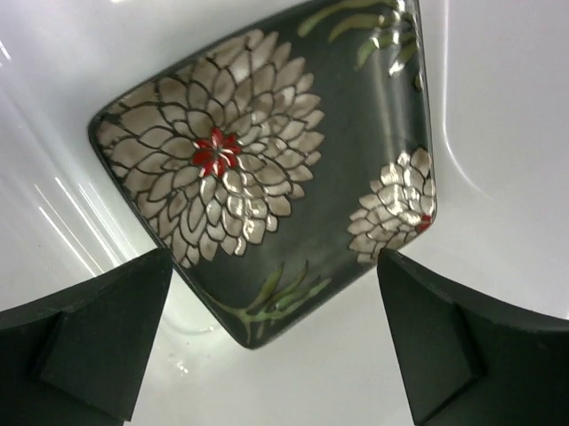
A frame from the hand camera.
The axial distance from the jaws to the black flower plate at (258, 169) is 7.5 centimeters.
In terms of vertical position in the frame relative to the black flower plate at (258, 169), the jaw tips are further down.
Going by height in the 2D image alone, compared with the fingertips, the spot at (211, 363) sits lower.
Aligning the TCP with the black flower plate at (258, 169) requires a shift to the left.
